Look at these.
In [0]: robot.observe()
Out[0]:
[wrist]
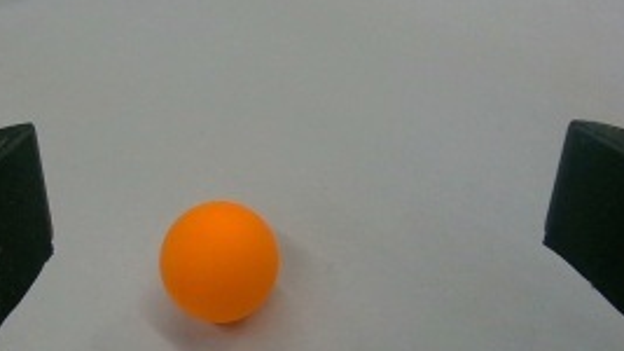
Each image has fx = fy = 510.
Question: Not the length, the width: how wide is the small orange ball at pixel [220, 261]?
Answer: 1.5 inches

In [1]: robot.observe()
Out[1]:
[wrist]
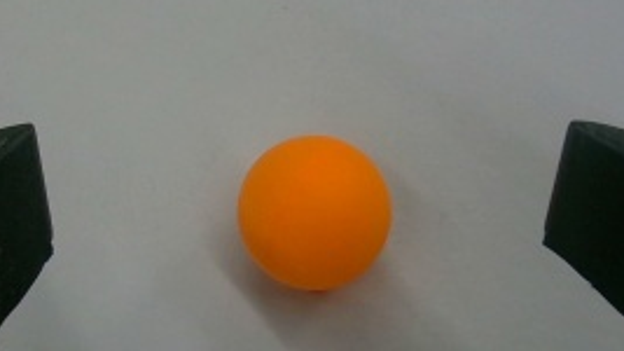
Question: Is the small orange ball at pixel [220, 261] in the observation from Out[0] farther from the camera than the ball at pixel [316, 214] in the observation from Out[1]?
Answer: Yes

